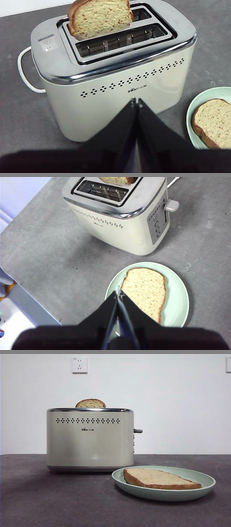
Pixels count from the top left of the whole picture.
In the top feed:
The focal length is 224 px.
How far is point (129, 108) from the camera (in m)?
0.115
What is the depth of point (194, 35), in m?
0.352
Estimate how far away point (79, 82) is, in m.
0.293
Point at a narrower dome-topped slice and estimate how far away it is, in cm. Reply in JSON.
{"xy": [100, 15], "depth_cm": 35.5}
